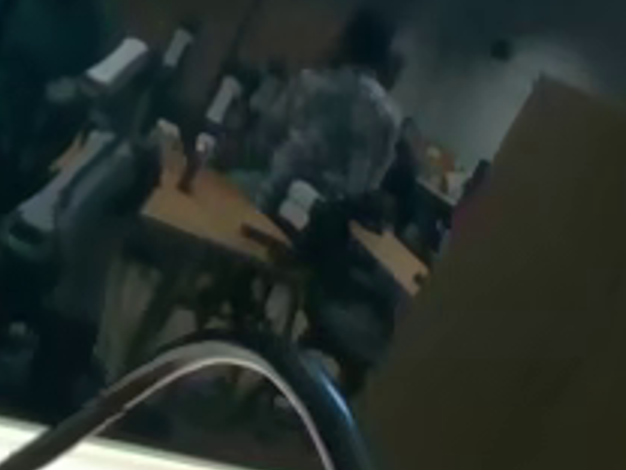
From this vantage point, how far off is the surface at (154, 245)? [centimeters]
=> 58.4 centimeters
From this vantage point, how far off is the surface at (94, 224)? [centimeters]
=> 56.5 centimeters
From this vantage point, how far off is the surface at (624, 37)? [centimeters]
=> 65.4 centimeters
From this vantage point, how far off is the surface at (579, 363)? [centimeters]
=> 75.0 centimeters
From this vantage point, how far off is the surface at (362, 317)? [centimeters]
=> 65.8 centimeters
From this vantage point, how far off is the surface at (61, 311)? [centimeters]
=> 57.7 centimeters
